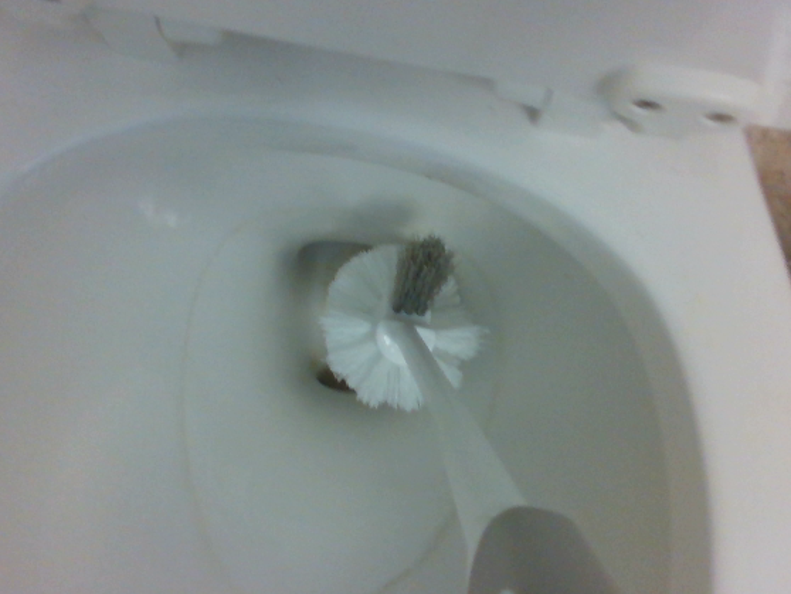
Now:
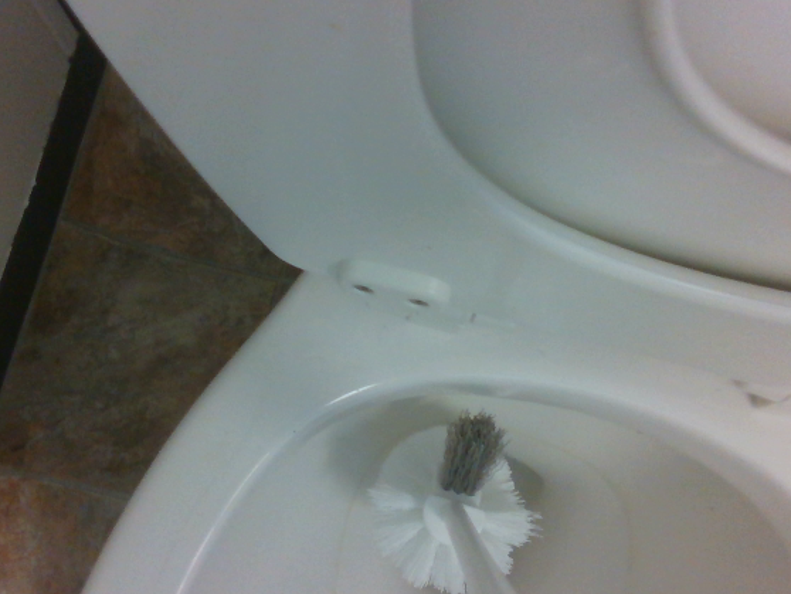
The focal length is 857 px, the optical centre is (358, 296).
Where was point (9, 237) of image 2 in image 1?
out of view
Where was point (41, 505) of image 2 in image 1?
out of view
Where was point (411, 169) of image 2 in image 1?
out of view
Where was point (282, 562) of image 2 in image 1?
[80, 429]
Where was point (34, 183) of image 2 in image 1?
out of view
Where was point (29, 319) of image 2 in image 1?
out of view
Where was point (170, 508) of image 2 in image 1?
out of view
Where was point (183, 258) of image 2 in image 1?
hidden
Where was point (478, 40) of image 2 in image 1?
out of view
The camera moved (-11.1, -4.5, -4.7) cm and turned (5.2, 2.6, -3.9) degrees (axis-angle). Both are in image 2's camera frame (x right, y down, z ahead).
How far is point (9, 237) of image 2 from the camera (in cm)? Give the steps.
In image 1: out of view, so can't triangulate
Depth by eye ≈ 58.4 cm
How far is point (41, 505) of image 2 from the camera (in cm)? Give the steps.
In image 1: out of view, so can't triangulate
Depth by eye ≈ 65.3 cm
